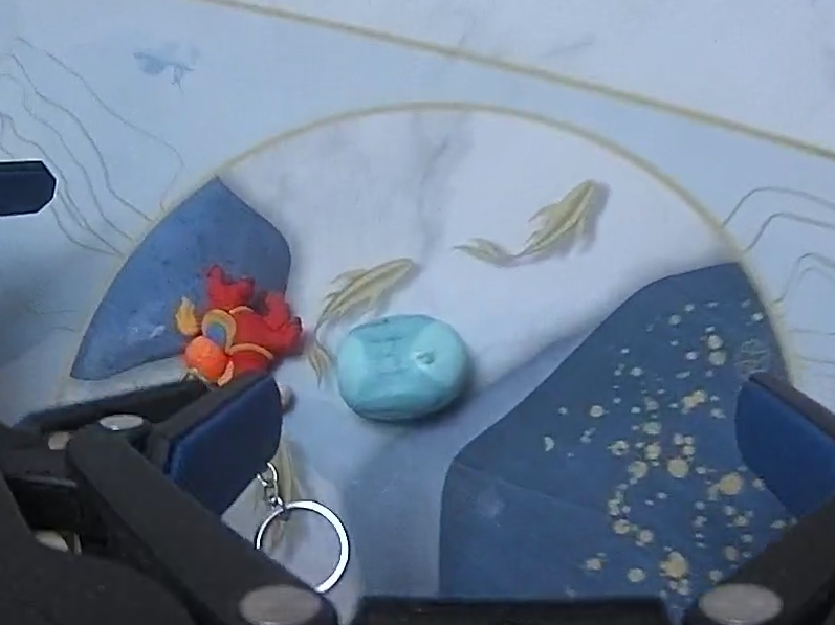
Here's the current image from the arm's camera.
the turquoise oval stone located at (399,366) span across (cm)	3.9
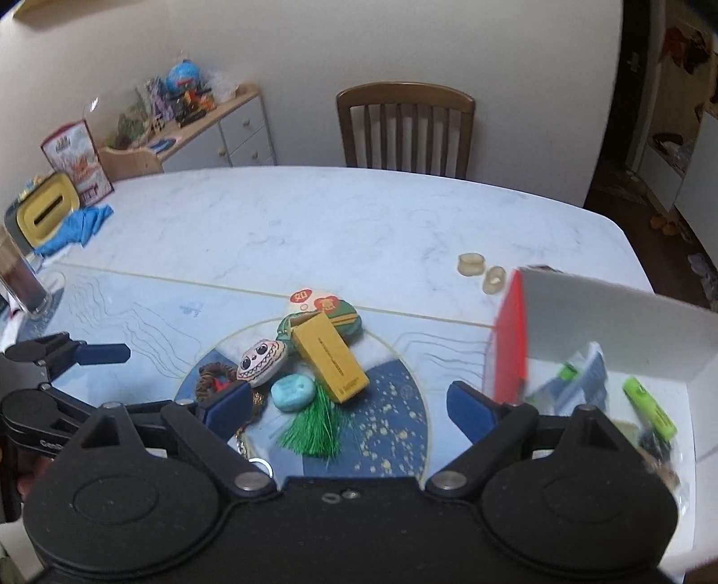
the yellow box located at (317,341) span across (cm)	3.3
